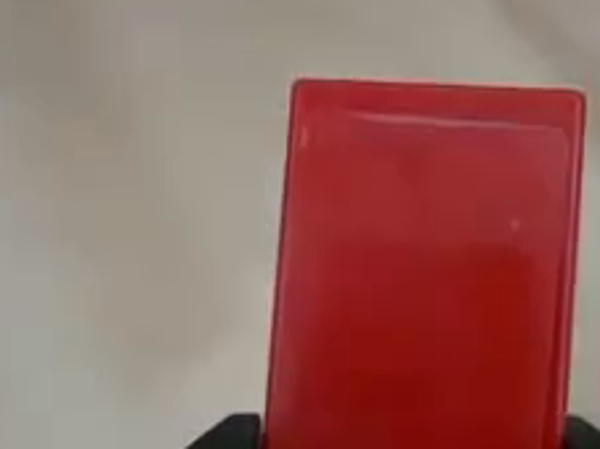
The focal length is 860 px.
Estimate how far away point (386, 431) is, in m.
0.099
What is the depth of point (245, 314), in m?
0.220
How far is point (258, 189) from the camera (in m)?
0.225
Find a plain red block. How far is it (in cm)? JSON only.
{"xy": [420, 349], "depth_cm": 9.9}
